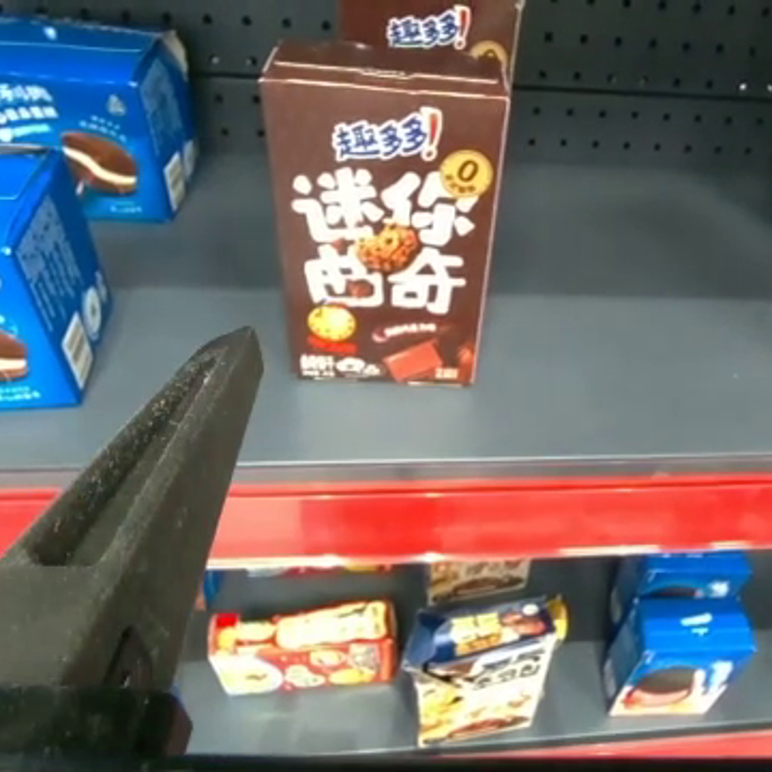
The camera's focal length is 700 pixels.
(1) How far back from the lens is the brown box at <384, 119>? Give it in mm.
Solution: 259 mm
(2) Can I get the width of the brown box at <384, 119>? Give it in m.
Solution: 0.088 m
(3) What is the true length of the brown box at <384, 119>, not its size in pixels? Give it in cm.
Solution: 14.9 cm
